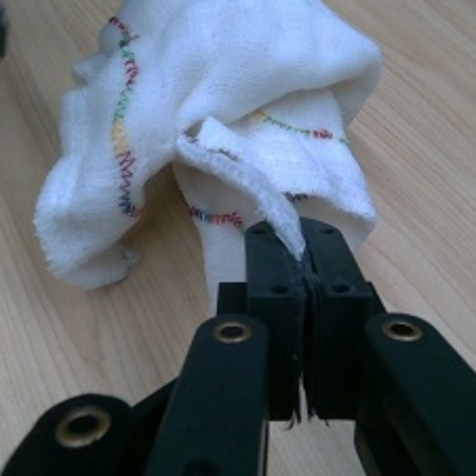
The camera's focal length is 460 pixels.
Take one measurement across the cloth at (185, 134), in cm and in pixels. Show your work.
Actual span ≈ 9.1 cm
Edge pixels: (62, 131), (346, 139)
Span in the image = √((346 − 62)² + (139 − 131)²) = 284 px
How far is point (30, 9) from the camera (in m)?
0.248
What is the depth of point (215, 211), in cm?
13.4
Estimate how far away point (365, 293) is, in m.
0.076
